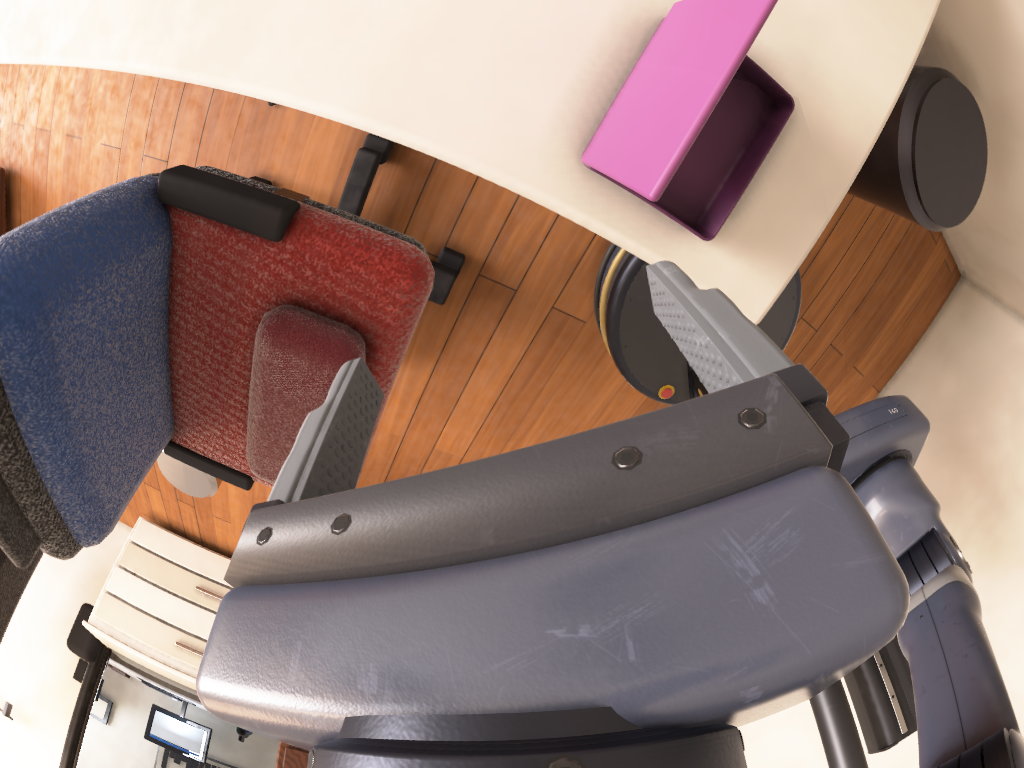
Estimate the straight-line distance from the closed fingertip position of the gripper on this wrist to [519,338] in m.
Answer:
1.159

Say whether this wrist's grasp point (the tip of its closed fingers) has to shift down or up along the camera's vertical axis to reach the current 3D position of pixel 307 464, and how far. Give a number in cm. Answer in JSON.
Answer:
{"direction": "down", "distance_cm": 4.2}

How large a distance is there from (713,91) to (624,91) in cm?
11.8

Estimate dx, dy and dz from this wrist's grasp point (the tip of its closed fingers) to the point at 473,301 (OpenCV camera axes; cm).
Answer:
(-11.1, -22.4, 107.4)

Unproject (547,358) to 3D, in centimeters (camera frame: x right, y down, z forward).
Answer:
(11.4, -8.2, 135.4)

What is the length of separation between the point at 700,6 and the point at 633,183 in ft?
0.476

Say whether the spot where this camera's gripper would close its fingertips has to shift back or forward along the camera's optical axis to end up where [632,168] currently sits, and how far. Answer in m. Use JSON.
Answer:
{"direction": "forward", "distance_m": 0.050}

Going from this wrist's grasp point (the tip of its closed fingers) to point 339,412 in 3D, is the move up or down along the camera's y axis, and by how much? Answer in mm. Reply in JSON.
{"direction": "down", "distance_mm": 28}

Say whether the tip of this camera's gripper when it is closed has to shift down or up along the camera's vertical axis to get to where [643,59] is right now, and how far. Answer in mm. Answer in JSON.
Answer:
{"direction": "up", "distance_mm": 211}

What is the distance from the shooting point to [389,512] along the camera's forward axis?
6.8 cm

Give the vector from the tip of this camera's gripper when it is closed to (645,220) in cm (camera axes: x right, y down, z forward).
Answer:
(12.3, -12.8, 19.5)

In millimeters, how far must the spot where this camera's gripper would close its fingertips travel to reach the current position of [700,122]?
139

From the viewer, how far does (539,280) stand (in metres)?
1.198

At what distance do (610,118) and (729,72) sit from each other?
0.122 metres

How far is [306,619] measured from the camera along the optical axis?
53 mm

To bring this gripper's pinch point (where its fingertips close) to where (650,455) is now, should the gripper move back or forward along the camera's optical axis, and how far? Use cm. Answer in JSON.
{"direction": "back", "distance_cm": 9.5}

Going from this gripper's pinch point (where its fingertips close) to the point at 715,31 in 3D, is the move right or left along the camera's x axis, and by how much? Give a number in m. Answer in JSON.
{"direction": "right", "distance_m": 0.113}

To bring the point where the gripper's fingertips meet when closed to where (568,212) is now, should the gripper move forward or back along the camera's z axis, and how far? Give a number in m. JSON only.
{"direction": "forward", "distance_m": 0.193}

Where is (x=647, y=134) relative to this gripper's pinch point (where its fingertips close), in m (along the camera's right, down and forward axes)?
(0.078, -0.119, 0.044)

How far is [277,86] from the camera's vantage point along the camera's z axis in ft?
0.851
